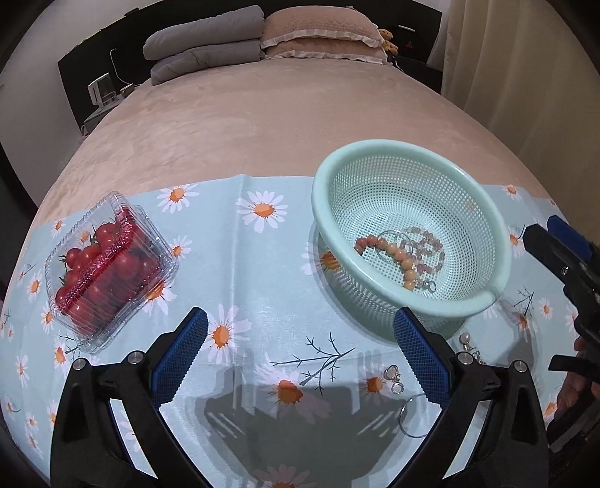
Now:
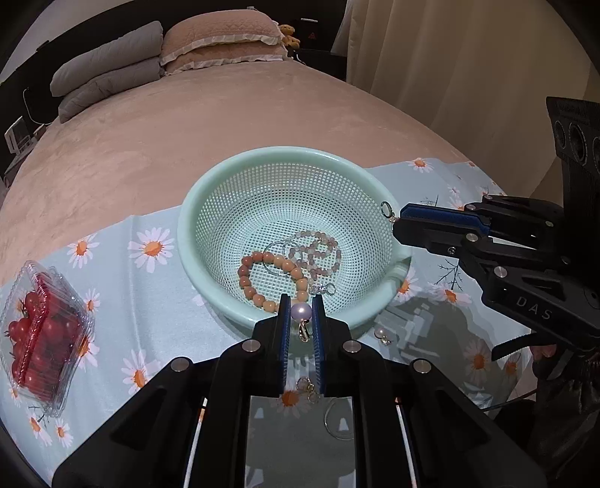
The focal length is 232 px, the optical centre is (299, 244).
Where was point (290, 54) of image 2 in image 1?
[389, 60]
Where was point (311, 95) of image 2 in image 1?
[415, 103]
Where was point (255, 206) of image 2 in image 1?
[371, 193]
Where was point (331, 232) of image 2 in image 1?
[437, 234]
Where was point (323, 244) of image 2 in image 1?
[429, 243]
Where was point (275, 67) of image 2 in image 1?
[375, 70]
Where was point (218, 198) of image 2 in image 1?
[345, 176]
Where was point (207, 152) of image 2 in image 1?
[321, 135]
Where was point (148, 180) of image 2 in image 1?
[259, 147]
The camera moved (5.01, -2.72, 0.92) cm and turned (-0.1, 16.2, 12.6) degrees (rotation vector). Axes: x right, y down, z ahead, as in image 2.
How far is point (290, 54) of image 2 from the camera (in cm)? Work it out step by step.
Same point in image 1: (389, 60)
Lens distortion: too large to triangulate
Estimated depth ≈ 103.3 cm
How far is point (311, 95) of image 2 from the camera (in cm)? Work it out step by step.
Same point in image 1: (415, 103)
Lens distortion: too large to triangulate
Estimated depth ≈ 59.0 cm
